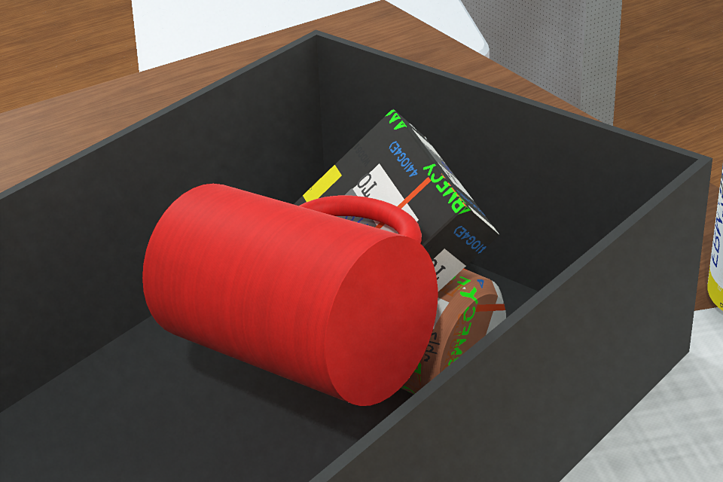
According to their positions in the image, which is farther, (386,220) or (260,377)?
(260,377)

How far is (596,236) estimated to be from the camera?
742mm

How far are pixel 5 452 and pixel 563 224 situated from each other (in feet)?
1.040

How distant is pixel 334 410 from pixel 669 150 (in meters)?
0.214

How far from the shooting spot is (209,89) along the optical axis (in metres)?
0.758

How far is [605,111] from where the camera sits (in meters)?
2.398

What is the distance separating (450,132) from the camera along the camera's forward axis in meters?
0.778

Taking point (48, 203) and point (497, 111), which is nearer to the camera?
point (48, 203)

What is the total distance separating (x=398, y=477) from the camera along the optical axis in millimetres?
534

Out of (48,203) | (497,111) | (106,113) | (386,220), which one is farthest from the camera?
(106,113)

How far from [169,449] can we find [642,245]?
0.827 ft

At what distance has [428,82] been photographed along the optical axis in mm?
772

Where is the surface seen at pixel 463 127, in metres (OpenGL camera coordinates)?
(0.057, 0.063, -0.770)

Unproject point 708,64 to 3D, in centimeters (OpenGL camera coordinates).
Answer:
(68.0, 34.6, -269.8)

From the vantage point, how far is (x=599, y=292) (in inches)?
24.57

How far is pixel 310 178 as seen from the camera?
0.856 meters

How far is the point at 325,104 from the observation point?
836 millimetres

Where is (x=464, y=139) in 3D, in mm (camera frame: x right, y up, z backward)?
(58, 57, -774)

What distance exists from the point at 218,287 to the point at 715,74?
2232mm

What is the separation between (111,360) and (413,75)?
0.231m

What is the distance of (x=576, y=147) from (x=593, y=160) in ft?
0.037

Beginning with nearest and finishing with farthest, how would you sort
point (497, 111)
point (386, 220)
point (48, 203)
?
point (386, 220)
point (48, 203)
point (497, 111)
